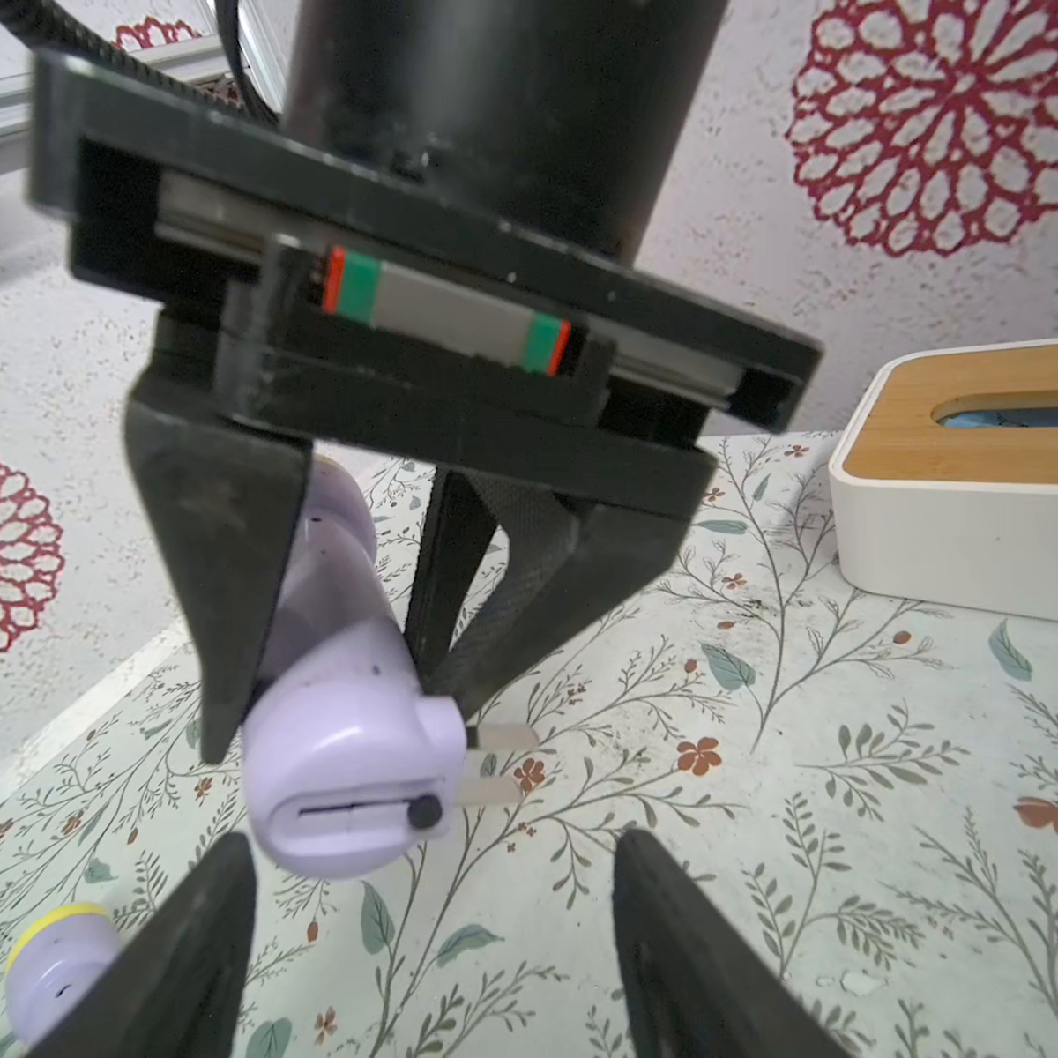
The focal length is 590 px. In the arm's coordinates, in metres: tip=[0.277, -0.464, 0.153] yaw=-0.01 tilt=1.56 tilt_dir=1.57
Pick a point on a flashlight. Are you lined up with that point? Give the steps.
Flashlight: pixel (344, 778)
Where the gripper would land, going straight down: (444, 858)
Error right in the picture: about -0.011 m
Error up in the picture: about 0.006 m
Picture right, in the arm's axes = (cos(yaw), sin(yaw)) = (cos(-0.01), sin(-0.01)) = (1.000, -0.010)
Picture up, in the arm's axes = (-sin(yaw), cos(yaw)) = (0.010, 1.000)
Move = error right * picture right + error up * picture up = -0.011 * (1.000, -0.010) + 0.006 * (0.010, 1.000) = (-0.011, 0.006) m
Goal = tip + move = (0.277, -0.464) + (-0.011, 0.006) = (0.266, -0.458) m
Length of the move = sqrt((-0.011)^2 + 0.006^2) = 0.013 m
Lined up (within 0.02 m)? 0.013 < 0.02, so yes
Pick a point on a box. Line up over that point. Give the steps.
Box: pixel (1013, 540)
Where the gripper would land, going straight down: (444, 858)
Error right in the picture: about 0.197 m
Error up in the picture: about 0.142 m
Picture right, in the arm's axes = (cos(yaw), sin(yaw)) = (cos(-0.01), sin(-0.01)) = (1.000, -0.010)
Picture up, in the arm's axes = (-sin(yaw), cos(yaw)) = (0.010, 1.000)
Move = error right * picture right + error up * picture up = 0.197 * (1.000, -0.010) + 0.142 * (0.010, 1.000) = (0.198, 0.140) m
Goal = tip + move = (0.277, -0.464) + (0.198, 0.140) = (0.475, -0.324) m
Length of the move = sqrt(0.198^2 + 0.140^2) = 0.242 m
Already lined up (within 0.02 m)? 0.242 >= 0.02, so no
